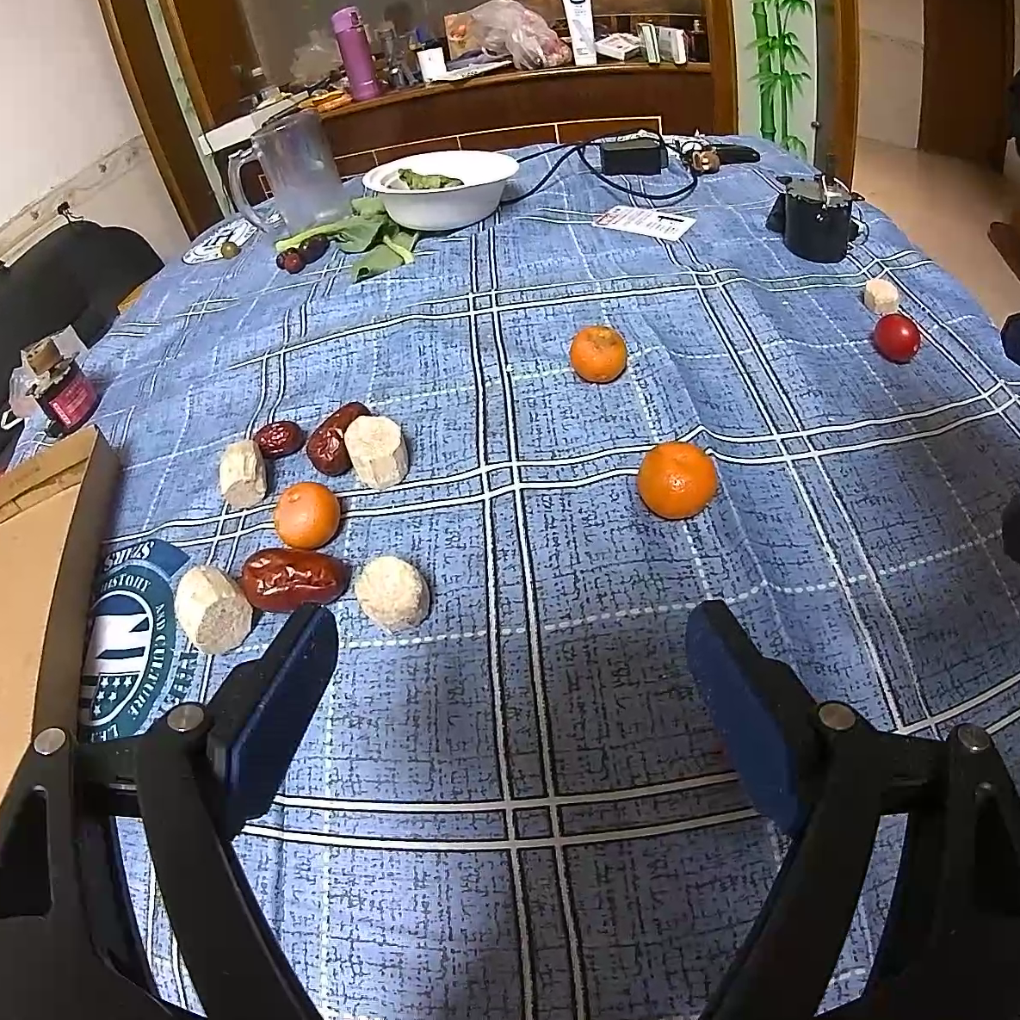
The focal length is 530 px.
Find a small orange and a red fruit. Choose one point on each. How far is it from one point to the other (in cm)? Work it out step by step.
Small orange: at (676, 478), depth: about 21.0 cm
Red fruit: at (897, 334), depth: about 25.5 cm
Gap in the image plane: about 18.9 cm
Depth gap = 25.5 - 21.0 = 4.5 cm
Total distance = sqrt(gap in the image plane^2 + depth gap^2) = sqrt(18.9^2 + 4.5^2) = 19.4 cm
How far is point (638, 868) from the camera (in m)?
0.130
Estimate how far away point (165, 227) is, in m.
1.342
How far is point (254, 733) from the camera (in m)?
0.068
